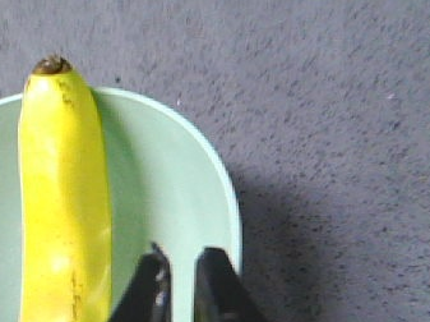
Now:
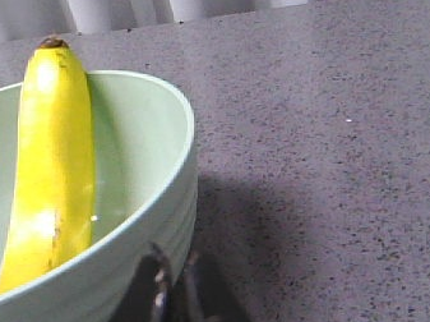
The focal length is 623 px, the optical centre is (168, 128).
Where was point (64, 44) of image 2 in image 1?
[65, 63]
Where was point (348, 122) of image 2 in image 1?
[390, 99]
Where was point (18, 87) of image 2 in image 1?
[12, 103]
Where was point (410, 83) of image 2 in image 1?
out of view
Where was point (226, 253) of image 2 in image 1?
[259, 289]
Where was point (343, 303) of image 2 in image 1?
out of view
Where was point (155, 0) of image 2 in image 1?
out of view
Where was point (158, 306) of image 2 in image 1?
on the gripper
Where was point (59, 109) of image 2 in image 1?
[66, 152]
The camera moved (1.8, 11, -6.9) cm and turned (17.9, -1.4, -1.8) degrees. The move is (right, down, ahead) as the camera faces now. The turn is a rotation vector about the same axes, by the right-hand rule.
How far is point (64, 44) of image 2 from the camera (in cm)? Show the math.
In image 1: (65, 63)
Lens distortion: small
With the camera's turn undone = (65, 63) rotated by (-17.9, 1.4, 1.8) degrees = (78, 257)
Disparity in y = 257 - 44 = 213 px
Pixels from centre = 257 - 128 = 129 px
Depth = (focal length * move down - pixels from centre * move ahead) / disparity = (623 * 11 - 129 * (-6.9)) / 213 = (6853 - (-890.1)) / 213 = 7743.1 / 213 = 36.4 cm
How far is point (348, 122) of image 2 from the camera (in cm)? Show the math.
In image 1: (390, 99)
Lens distortion: small
With the camera's turn undone = (390, 99) rotated by (-17.9, 1.4, 1.8) degrees = (414, 306)
Disparity in y = 306 - 122 = 184 px
Pixels from centre = 306 - 128 = 178 px
Depth = (focal length * move down - pixels from centre * move ahead) / disparity = (623 * 11 - 178 * (-6.9)) / 184 = (6853 - (-1228.2)) / 184 = 8081.2 / 184 = 43.9 cm
